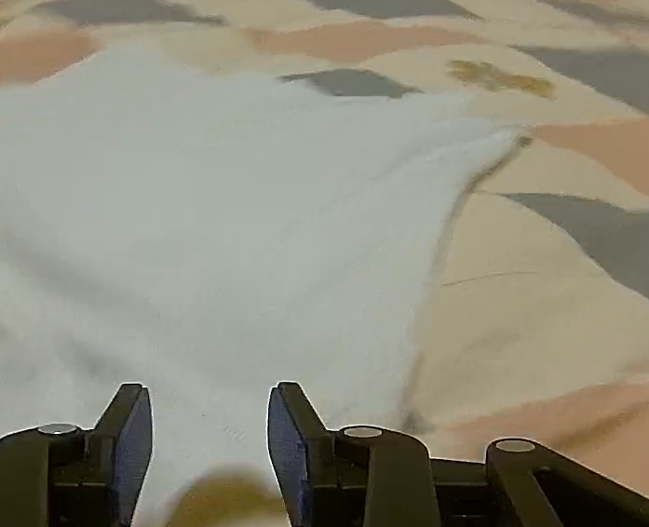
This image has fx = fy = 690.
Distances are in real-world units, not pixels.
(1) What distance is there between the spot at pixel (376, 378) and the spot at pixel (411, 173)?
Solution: 13.0 centimetres
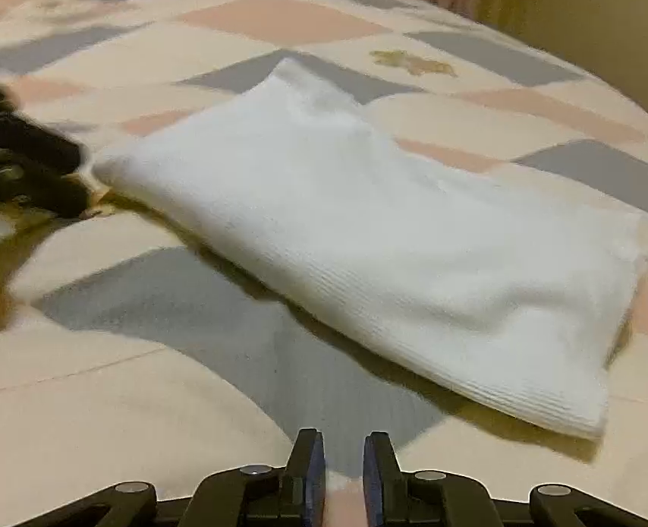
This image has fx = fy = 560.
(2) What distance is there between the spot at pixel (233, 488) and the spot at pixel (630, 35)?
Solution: 209.6 centimetres
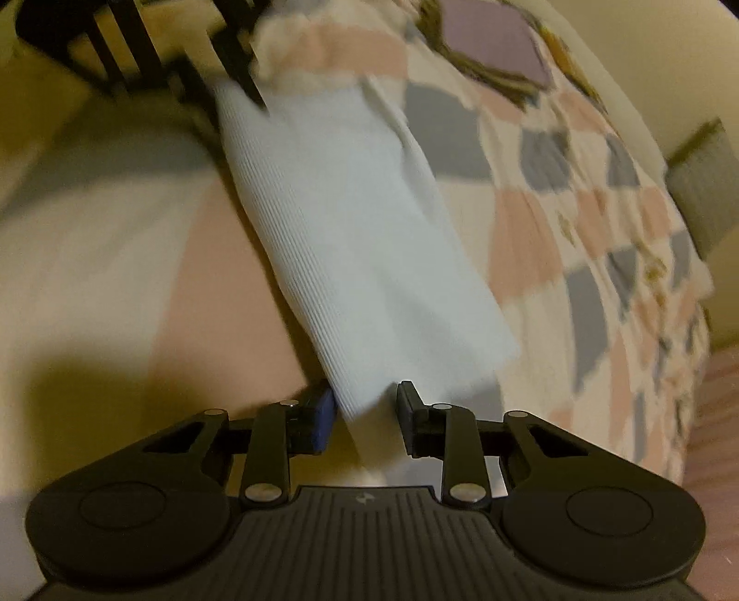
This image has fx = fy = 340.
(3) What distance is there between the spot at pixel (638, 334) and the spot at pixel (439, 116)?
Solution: 56.9 centimetres
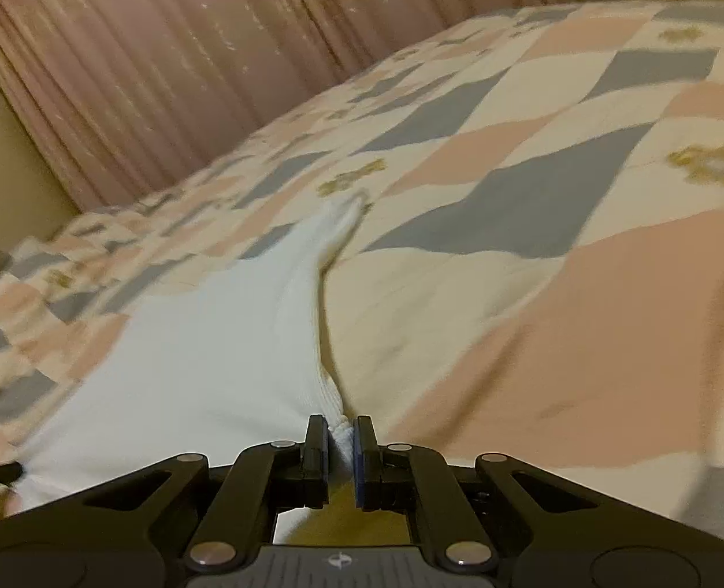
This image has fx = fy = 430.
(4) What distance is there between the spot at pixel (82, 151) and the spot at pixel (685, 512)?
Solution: 246.1 centimetres
